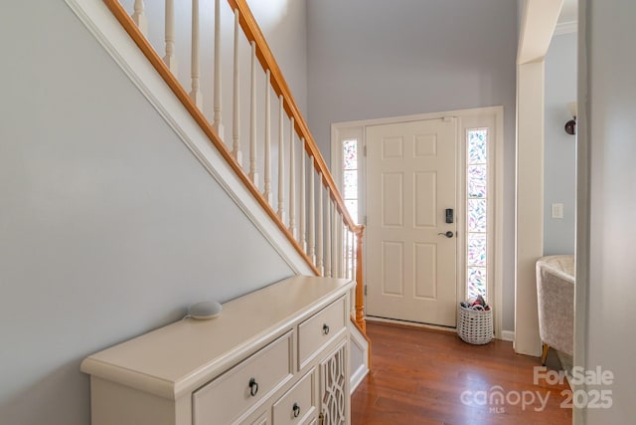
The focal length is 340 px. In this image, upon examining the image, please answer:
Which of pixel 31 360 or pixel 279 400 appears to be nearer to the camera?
pixel 31 360

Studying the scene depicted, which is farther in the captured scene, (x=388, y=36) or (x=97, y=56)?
(x=388, y=36)

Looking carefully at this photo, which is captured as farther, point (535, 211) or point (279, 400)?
point (535, 211)

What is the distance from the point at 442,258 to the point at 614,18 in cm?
289

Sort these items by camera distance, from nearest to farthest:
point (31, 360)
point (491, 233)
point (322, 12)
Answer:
point (31, 360) < point (491, 233) < point (322, 12)

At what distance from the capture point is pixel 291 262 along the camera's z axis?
5.85 feet

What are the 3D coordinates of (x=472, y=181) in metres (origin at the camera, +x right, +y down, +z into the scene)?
(1.46, -0.29, 3.23)

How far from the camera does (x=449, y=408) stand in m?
2.07

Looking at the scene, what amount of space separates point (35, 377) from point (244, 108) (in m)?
2.44

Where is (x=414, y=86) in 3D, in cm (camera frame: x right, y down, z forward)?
(95, -124, 336)

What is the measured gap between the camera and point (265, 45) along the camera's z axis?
1515mm

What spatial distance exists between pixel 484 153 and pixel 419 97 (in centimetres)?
82

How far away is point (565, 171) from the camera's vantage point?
2.91 metres

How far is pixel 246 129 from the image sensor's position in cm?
282

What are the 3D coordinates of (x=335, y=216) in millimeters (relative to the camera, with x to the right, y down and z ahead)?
(119, 27, 2336)

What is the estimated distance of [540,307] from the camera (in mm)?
2559

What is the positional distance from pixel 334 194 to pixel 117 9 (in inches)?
60.7

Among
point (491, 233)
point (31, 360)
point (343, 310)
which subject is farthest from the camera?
point (491, 233)

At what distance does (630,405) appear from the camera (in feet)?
1.83

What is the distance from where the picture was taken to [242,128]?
9.16 ft

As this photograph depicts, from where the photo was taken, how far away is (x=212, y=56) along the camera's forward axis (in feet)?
8.40

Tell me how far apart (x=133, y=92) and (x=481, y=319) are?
308 centimetres

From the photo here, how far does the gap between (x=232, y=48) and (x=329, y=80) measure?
135 centimetres
